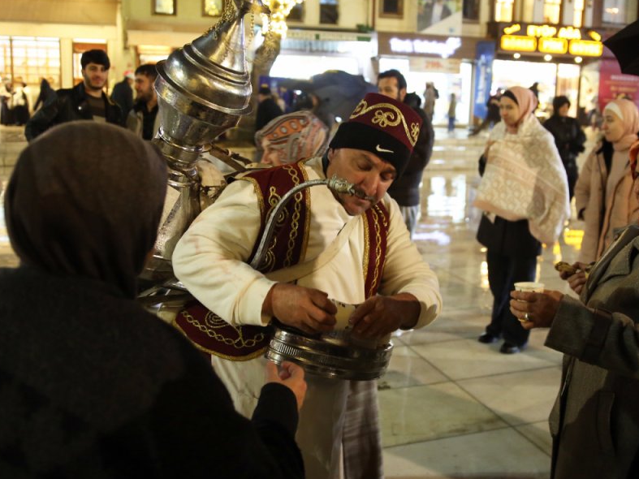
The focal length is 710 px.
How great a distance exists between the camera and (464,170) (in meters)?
17.9

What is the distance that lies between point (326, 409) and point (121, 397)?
1.19 meters

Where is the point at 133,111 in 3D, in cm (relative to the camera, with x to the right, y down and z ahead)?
(-141, -97, 545)

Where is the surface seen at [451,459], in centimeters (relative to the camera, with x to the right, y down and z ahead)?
(69, 115, 369)

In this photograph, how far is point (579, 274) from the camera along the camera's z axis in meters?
2.59

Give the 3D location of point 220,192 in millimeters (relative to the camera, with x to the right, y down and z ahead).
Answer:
(-353, -170, 2552)

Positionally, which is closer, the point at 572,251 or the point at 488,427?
the point at 488,427

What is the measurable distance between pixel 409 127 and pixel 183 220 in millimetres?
831

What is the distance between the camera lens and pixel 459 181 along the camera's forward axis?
1535 cm

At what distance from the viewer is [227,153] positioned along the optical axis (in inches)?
107

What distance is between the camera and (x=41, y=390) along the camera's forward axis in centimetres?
109

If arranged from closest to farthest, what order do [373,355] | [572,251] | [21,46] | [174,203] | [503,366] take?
[373,355] < [174,203] < [503,366] < [572,251] < [21,46]

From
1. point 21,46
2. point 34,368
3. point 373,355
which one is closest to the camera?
point 34,368

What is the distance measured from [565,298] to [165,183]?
1233 mm

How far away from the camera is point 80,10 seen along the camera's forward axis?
24.2 m

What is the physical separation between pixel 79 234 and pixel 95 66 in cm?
410

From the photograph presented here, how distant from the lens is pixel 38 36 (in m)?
23.7

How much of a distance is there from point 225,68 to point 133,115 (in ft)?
10.0

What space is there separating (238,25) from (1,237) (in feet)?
23.6

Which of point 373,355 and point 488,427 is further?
point 488,427

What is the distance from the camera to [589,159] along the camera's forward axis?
16.4 ft

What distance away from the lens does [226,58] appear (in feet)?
7.66

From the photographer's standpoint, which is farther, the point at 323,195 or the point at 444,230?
the point at 444,230
